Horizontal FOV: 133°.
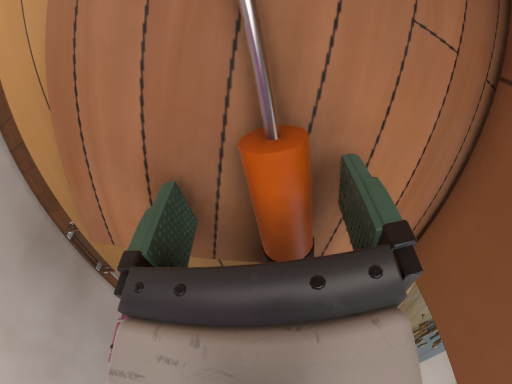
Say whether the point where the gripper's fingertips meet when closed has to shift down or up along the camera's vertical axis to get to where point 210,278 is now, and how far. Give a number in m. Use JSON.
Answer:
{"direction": "down", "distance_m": 0.027}

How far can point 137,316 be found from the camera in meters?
0.060

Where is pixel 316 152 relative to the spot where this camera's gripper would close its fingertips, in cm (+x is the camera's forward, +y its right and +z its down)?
(0.4, 3.6, -2.5)

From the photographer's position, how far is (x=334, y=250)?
19.6 centimetres

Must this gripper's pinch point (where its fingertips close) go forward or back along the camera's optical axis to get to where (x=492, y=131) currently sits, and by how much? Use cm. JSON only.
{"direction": "back", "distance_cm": 2.7}

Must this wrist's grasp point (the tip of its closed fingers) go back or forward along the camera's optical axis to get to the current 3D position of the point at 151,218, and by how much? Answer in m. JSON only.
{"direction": "back", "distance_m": 0.028}

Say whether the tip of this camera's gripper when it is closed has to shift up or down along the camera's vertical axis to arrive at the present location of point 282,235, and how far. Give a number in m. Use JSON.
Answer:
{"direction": "down", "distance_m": 0.025}

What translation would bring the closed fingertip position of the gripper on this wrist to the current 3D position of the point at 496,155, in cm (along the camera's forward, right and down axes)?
(-2.9, 19.6, -3.0)

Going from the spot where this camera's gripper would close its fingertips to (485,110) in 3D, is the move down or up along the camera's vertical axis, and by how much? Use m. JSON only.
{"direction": "up", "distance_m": 0.073}

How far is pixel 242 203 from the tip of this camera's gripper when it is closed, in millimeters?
29

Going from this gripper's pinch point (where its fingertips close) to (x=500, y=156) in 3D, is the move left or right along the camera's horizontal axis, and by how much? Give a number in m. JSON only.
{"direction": "right", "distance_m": 0.197}

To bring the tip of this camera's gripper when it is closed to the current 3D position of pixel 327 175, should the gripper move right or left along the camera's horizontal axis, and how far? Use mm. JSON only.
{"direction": "right", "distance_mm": 46}

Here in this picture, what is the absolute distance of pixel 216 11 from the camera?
8.4 centimetres

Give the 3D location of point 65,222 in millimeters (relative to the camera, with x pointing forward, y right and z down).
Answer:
(1154, -1355, 217)

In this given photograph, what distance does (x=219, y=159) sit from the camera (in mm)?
134

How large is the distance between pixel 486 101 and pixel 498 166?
6.0 cm

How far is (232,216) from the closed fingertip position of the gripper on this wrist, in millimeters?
41

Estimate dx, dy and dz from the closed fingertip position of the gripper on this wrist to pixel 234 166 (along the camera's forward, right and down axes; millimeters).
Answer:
(7, -16, -16)
